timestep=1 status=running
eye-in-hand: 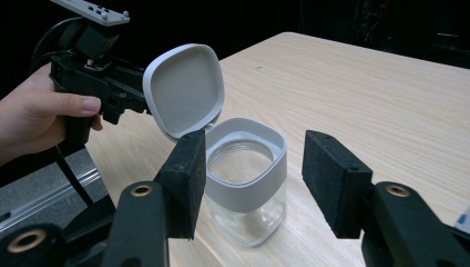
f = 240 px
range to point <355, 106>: 39.5 cm.
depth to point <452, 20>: 147.5 cm.
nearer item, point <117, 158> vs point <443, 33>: Point <117, 158>.
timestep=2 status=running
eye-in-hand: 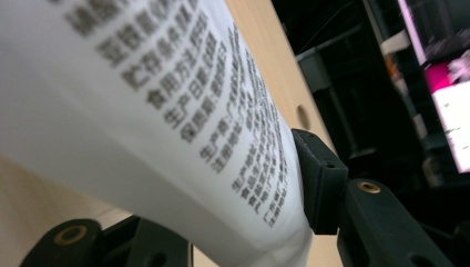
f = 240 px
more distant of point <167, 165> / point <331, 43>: Point <331, 43>.
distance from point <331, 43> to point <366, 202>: 167.6 cm.
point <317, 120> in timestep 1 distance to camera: 37.8 cm.
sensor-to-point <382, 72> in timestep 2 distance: 119.4 cm.
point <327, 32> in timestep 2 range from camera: 157.7 cm.
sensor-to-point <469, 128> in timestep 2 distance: 120.1 cm.
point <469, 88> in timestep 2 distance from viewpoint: 126.2 cm.
